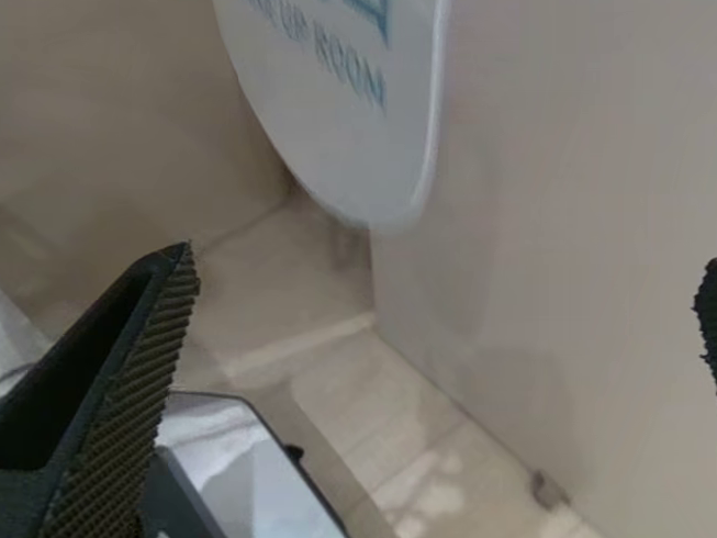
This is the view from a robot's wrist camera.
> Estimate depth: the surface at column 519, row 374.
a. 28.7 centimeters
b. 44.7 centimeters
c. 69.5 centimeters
c. 69.5 centimeters
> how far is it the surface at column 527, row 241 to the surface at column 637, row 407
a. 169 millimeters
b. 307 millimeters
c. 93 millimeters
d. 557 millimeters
a. 169 millimeters
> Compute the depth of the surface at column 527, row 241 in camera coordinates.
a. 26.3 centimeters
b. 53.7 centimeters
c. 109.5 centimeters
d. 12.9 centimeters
b. 53.7 centimeters
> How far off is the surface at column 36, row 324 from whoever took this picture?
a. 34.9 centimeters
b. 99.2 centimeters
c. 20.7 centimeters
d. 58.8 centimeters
b. 99.2 centimeters
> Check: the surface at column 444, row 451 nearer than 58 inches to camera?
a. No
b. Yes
b. Yes
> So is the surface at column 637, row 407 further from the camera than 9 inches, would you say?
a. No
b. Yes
b. Yes
